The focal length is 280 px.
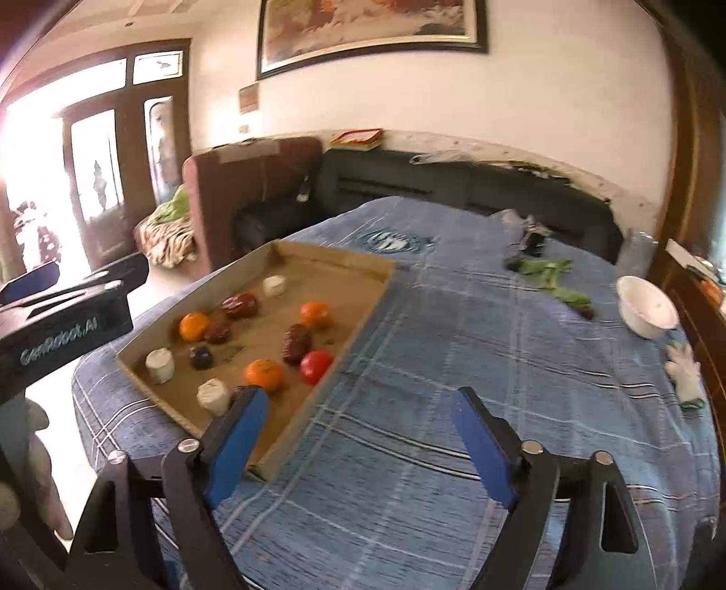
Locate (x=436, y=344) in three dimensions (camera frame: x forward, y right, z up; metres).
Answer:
(0.291, 0.083, -0.033)

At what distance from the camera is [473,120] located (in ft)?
3.91

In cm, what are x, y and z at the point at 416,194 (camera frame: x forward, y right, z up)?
(136.2, 30.7, 63.1)

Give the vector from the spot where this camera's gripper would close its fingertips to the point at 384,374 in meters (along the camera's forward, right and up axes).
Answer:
(0.127, 0.023, -0.020)

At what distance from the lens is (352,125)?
1.59 metres

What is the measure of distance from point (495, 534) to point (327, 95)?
7.339ft

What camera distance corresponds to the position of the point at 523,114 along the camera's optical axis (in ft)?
3.33

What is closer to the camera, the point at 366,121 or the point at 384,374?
the point at 384,374

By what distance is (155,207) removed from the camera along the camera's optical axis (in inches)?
94.63

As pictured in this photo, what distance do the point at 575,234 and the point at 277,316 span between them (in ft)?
4.55

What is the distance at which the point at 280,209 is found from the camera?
147.0cm

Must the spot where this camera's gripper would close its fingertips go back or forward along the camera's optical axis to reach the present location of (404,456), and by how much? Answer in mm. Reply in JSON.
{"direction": "forward", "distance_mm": 59}

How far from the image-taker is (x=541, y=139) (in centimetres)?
103.7

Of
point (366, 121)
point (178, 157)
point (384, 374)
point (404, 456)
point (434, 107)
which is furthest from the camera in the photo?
point (178, 157)

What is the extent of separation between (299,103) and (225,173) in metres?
0.99

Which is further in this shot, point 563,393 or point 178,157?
point 178,157

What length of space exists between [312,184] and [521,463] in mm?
1828

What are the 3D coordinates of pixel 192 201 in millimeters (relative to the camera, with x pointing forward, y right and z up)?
(1263, -929, 624)

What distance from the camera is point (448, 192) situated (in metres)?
1.26

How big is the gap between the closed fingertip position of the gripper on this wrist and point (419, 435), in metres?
0.11

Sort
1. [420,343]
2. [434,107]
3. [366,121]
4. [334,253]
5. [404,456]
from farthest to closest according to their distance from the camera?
[366,121] → [434,107] → [334,253] → [420,343] → [404,456]

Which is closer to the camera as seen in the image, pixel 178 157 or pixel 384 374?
pixel 384 374

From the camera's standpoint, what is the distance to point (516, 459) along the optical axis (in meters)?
0.06

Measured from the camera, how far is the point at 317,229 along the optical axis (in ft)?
1.74

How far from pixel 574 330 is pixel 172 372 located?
489mm

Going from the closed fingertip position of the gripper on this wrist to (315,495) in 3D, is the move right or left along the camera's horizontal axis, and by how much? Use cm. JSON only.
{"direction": "left", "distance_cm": 3.1}

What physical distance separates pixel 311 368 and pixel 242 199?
152.0 cm
